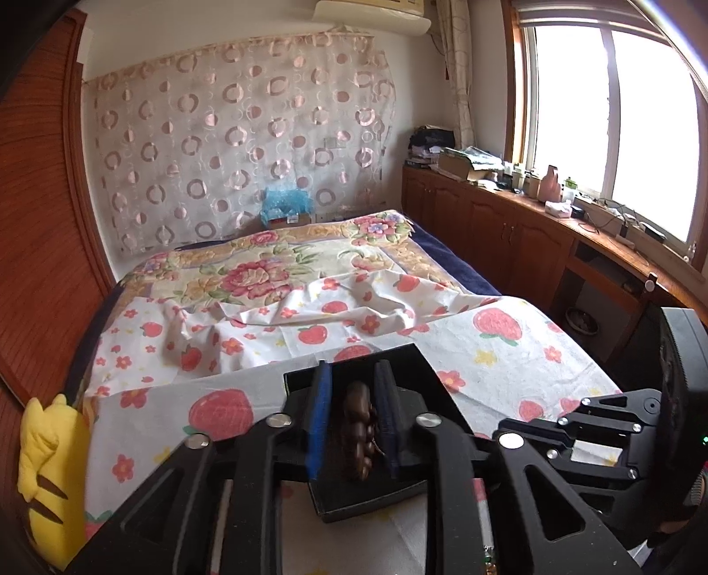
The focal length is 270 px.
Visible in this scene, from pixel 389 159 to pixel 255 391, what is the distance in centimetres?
212.8

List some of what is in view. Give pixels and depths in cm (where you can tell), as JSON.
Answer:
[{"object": "bed", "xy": [275, 270], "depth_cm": 104.9}, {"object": "yellow plush toy", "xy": [49, 469]}, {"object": "brown wooden bead bracelet", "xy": [357, 436]}, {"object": "open black box", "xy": [418, 358], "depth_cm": 24.8}, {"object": "cluttered wooden counter", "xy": [540, 243], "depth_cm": 110.7}]

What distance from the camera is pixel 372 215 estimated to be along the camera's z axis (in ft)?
4.64

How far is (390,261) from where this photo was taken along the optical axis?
1.10 m

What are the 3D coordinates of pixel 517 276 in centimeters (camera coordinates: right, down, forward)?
(91.0, -13.5, 130.9)

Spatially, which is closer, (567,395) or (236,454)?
(236,454)

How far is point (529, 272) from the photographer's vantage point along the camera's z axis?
1225 mm

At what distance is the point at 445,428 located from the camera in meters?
0.07

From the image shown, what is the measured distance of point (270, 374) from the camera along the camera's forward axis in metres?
0.29

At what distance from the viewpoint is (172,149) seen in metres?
1.32

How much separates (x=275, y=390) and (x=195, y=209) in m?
1.86

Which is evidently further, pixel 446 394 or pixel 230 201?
pixel 230 201

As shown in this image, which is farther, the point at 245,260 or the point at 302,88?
the point at 302,88

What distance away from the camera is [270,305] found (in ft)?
2.79

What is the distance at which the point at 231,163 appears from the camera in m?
1.57

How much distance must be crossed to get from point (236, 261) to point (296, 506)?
3.597 feet

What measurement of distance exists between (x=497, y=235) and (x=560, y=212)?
428mm

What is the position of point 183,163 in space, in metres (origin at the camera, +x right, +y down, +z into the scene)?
(-1.159, -0.934, 1.416)
